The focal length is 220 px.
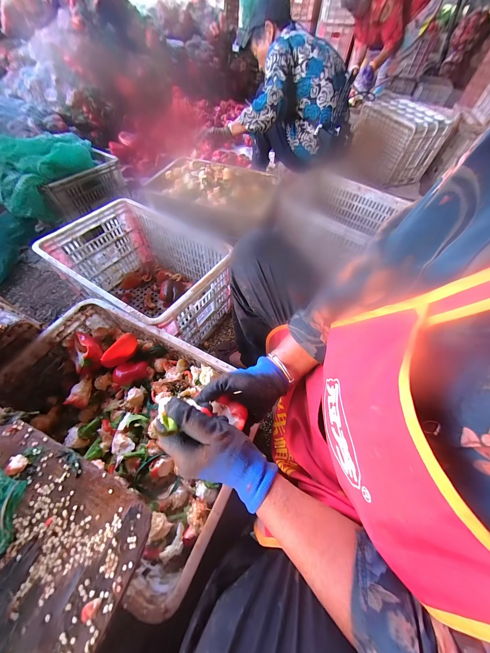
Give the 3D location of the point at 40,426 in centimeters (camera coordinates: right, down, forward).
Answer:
(-47.0, 23.1, 49.5)

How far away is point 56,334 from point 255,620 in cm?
61.0

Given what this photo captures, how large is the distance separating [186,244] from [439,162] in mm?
1931

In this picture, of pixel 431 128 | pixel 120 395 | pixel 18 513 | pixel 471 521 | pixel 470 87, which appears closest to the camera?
pixel 471 521

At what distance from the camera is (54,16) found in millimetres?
1378

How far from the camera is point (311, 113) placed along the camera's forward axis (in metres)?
0.937

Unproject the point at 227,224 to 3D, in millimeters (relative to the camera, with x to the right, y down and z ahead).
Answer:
(-84, -492, 1036)

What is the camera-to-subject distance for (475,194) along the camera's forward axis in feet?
0.518

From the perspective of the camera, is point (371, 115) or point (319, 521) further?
point (371, 115)

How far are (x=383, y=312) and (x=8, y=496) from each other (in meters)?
0.462

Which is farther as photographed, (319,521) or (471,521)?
(319,521)

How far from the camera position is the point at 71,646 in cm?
22.1

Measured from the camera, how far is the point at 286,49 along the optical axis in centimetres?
89.7

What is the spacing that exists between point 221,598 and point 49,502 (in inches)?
9.66

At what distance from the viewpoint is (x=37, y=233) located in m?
1.113

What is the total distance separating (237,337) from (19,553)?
0.493 metres

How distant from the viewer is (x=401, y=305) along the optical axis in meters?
0.194

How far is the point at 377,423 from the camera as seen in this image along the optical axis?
16.5 cm

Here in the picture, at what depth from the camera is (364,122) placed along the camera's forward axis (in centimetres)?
142.6

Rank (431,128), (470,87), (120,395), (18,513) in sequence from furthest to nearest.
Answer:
1. (470,87)
2. (431,128)
3. (120,395)
4. (18,513)

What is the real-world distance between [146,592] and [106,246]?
940mm

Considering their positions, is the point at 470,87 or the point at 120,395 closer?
the point at 120,395

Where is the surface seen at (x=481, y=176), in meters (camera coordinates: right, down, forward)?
(0.168, -0.107, 0.153)
